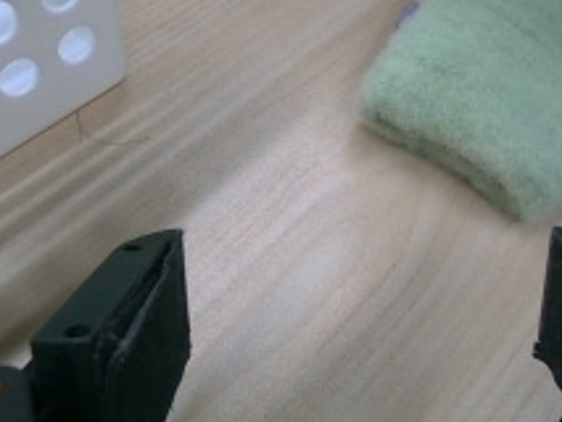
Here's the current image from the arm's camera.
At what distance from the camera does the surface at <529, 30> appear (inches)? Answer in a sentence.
Looking through the camera, the surface at <529, 30> is about 6.1 inches away.
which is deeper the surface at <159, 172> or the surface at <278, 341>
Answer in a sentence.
Seen from the camera, of the surface at <159, 172> and the surface at <278, 341> the further one is the surface at <159, 172>.
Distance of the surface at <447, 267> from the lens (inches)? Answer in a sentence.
The distance from the camera to the surface at <447, 267> is 5.4 inches.
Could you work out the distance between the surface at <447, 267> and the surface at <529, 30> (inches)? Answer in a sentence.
As the crow flies, the surface at <447, 267> to the surface at <529, 30> is 2.8 inches.
